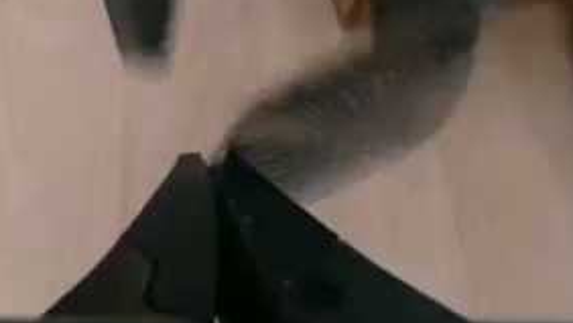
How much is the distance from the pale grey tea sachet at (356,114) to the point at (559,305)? 0.113 m.
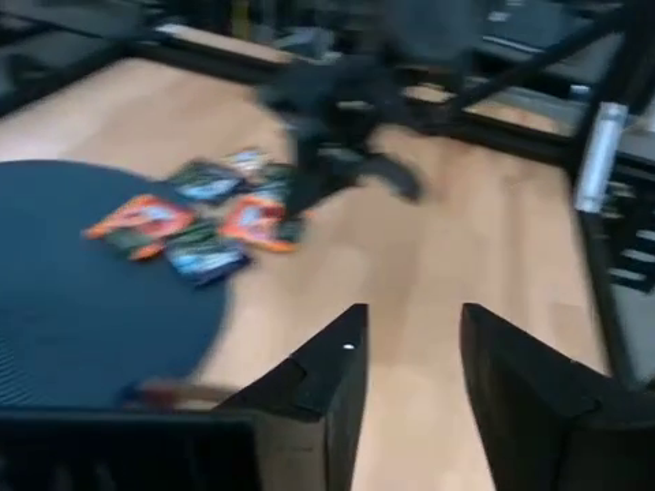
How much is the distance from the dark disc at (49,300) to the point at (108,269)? 0.050 m.
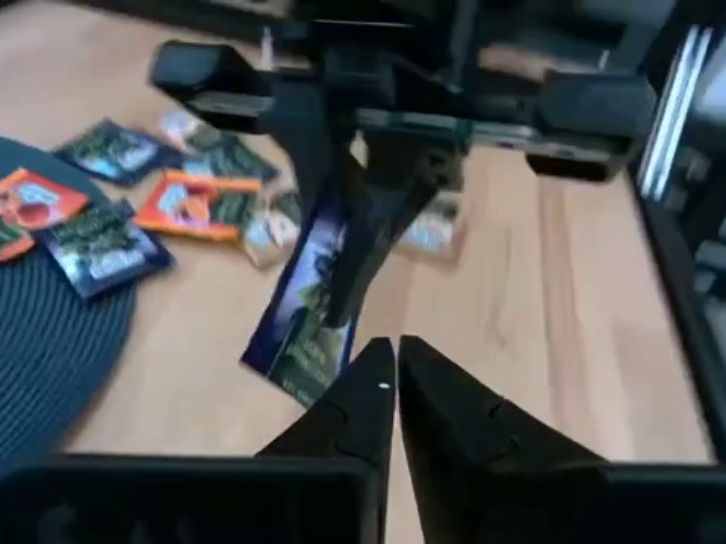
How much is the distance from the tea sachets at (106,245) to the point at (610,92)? 0.289 m.
